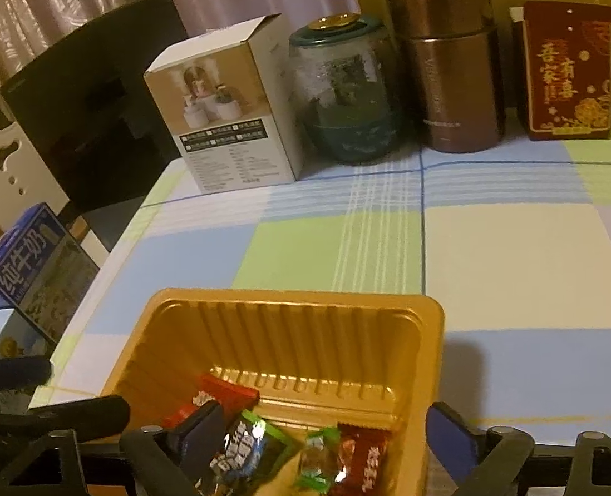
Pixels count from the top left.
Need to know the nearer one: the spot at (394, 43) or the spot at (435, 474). The spot at (435, 474).
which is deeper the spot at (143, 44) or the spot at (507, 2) The spot at (143, 44).
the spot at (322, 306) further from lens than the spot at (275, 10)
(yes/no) No.
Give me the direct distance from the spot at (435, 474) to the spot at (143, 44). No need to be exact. 80 cm.
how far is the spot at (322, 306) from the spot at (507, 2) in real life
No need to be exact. 43 cm.
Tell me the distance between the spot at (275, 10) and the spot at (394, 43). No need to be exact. 101 cm.
